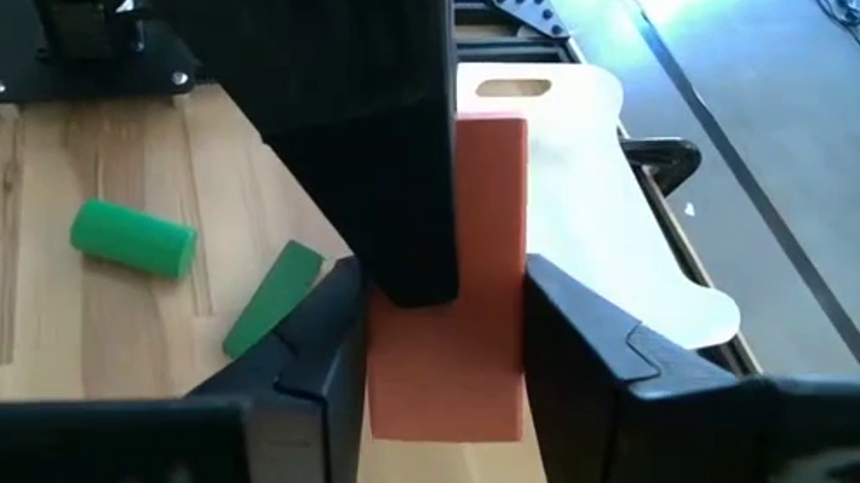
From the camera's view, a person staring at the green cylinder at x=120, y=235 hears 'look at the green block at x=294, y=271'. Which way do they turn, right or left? Right
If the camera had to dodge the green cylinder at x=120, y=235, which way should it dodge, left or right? Right
